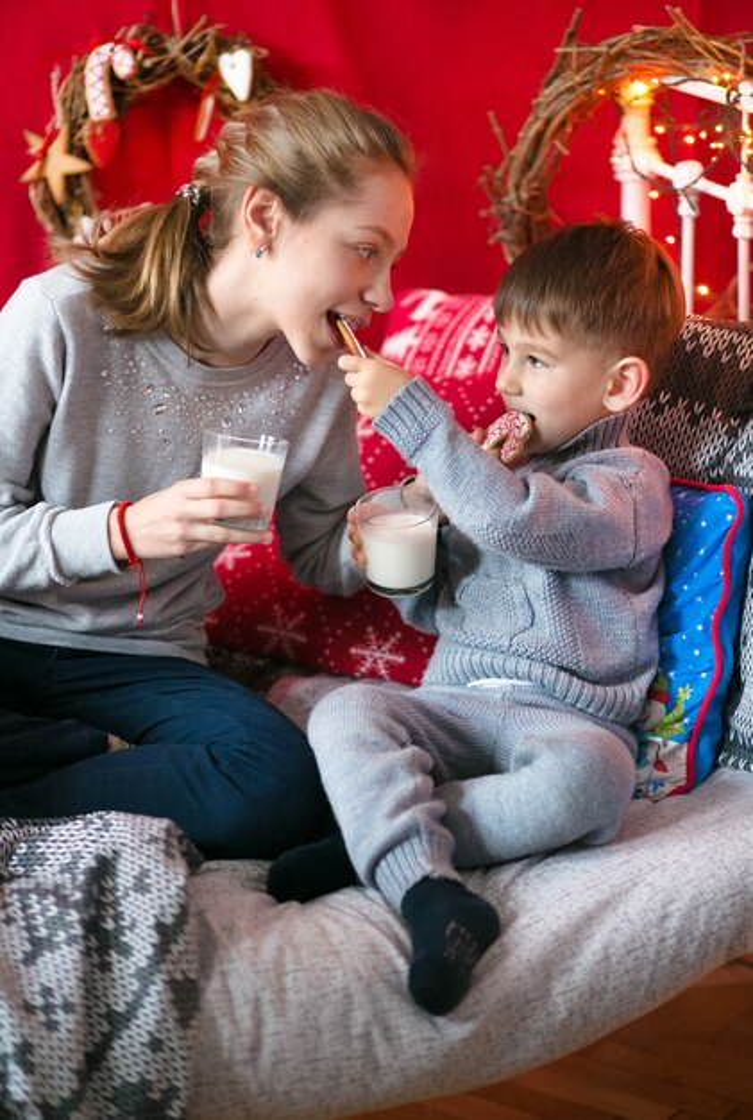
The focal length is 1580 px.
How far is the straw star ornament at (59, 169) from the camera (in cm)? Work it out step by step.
Edge pixels: (62, 125), (62, 205)
Physical size ≈ 15.3 cm
Apparent size = 205 − 125 = 80 px
Distance = focal length × physical size / apparent size = 1580 × 15.3 / 80 = 302.2 cm
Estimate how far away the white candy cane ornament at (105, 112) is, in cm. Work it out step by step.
Edge pixels: (129, 42), (94, 166)
Physical size ≈ 24.3 cm
Apparent size = √((129 − 94)² + (166 − 42)²) = 129 px
Distance = focal length × physical size / apparent size = 1580 × 24.3 / 129 = 297.6 cm
